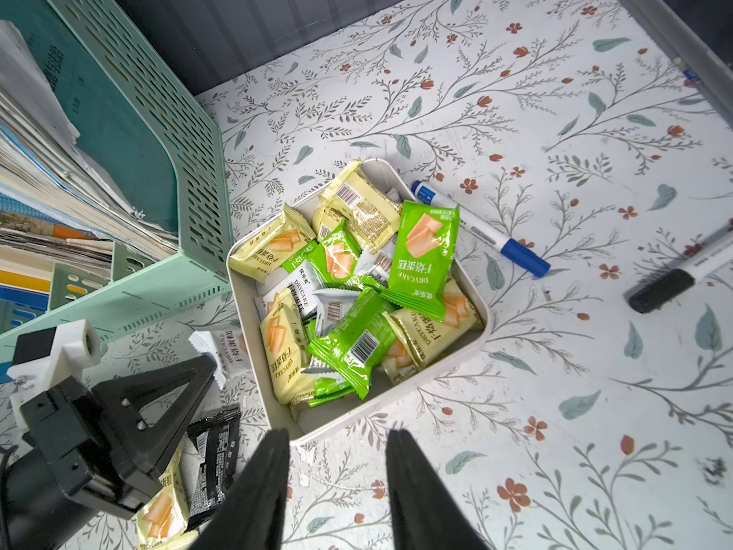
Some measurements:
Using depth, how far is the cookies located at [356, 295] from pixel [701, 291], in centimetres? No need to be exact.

26 centimetres

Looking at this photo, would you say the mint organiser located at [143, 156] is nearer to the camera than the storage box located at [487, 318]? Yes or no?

No

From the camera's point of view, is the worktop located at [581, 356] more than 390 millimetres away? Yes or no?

No

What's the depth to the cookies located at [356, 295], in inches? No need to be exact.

11 inches

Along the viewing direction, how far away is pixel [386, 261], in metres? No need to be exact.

0.27 metres

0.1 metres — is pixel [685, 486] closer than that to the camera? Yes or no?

No

